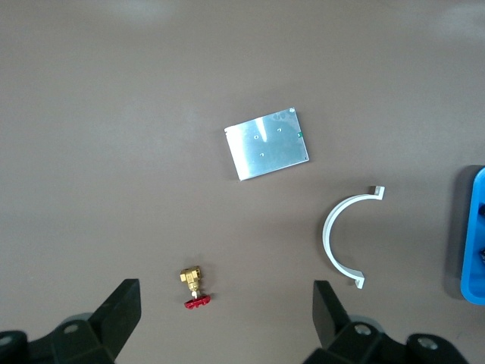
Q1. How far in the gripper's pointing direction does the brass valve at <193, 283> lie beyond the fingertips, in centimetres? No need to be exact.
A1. approximately 40 cm

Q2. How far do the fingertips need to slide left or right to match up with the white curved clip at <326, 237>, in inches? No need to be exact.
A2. right: 6 in

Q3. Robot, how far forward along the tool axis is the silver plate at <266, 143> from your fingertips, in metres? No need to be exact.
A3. approximately 0.37 m

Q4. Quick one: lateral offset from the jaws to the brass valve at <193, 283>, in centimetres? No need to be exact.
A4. left: 9 cm

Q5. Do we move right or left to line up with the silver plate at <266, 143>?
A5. right

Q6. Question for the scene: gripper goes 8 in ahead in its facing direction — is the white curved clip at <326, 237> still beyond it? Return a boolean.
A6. true

